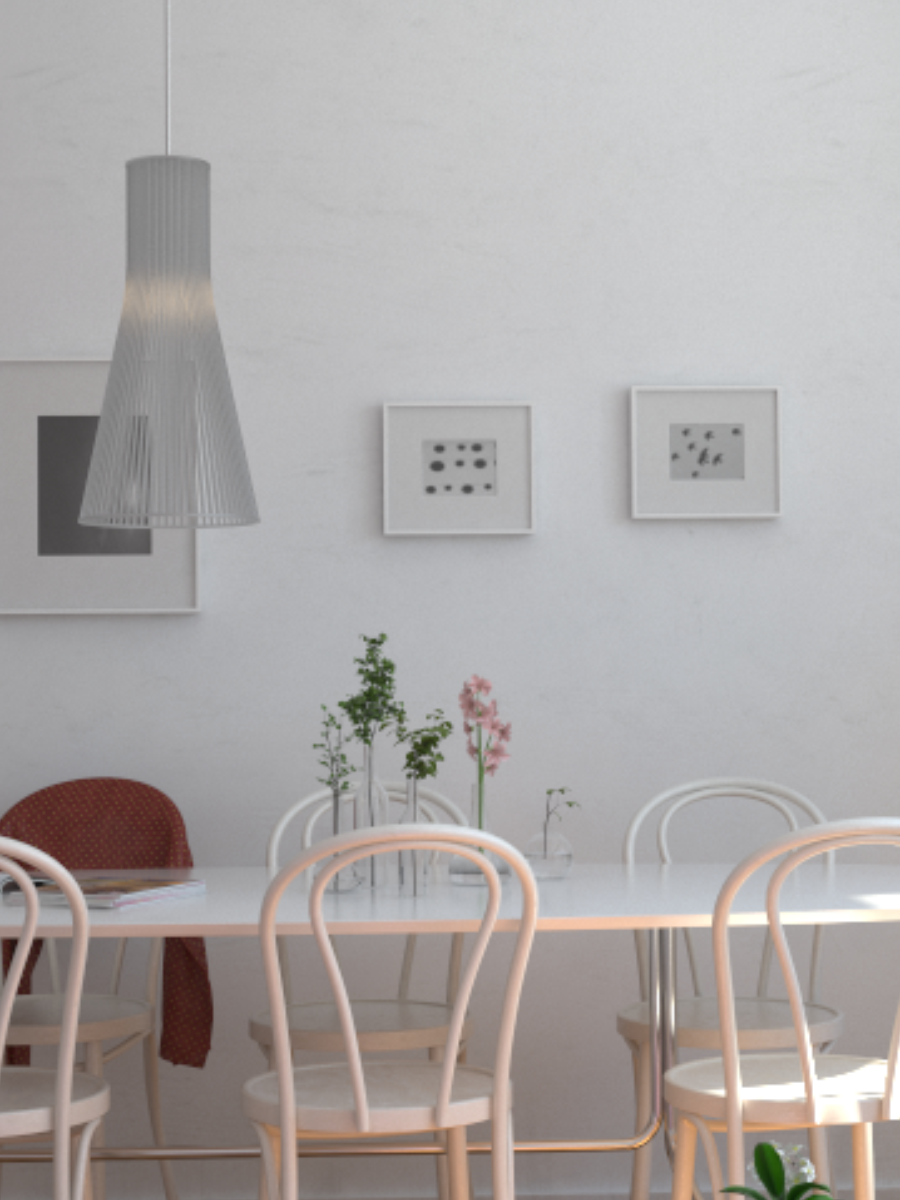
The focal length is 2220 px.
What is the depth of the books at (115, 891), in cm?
350.2
